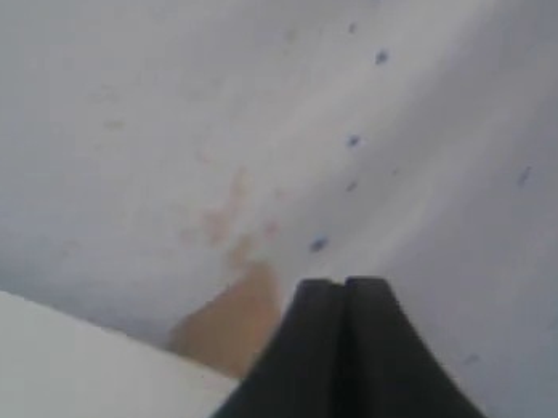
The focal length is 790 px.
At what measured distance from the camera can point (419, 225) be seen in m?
0.78

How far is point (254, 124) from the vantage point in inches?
30.11

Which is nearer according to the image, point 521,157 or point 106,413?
point 106,413

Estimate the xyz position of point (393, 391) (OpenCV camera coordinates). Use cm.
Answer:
(1.2, 1.9, 8.6)

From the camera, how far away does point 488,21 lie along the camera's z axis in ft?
2.39

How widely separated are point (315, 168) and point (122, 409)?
274mm

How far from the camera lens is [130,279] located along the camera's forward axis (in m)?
0.80

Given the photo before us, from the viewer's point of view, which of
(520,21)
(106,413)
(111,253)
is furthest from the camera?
(111,253)

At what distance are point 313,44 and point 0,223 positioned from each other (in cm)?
34.9

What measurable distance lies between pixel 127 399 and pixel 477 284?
13.69 inches

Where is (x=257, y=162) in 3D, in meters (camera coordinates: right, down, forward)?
(-0.021, -0.045, 0.773)

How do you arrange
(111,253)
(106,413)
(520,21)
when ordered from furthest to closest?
(111,253)
(520,21)
(106,413)

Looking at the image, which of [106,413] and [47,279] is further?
[47,279]

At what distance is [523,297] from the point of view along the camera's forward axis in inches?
31.22

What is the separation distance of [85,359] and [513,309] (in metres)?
0.41

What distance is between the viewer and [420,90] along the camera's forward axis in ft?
2.46

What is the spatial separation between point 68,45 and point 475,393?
0.53 m

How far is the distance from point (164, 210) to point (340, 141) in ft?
0.61

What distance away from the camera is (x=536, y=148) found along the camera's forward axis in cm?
75.5

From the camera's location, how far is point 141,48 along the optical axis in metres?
0.75

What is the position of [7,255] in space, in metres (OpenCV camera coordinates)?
(-0.262, 0.043, 0.801)

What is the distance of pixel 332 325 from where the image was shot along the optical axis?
0.10m

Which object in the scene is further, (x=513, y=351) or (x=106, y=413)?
(x=513, y=351)
